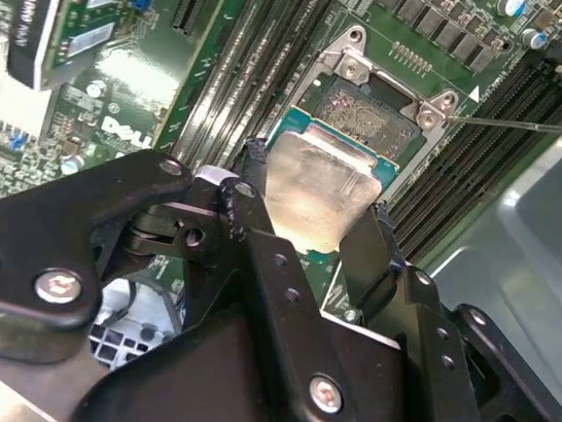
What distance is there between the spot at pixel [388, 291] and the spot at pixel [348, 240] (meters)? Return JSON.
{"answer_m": 0.037}
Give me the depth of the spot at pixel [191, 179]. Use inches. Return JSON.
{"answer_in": 4.3}
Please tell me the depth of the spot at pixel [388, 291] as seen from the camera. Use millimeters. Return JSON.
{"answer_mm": 118}
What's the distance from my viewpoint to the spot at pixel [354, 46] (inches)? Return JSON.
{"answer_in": 7.2}
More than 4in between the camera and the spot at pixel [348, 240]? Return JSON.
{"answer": true}
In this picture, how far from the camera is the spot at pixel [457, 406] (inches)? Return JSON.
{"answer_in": 2.9}
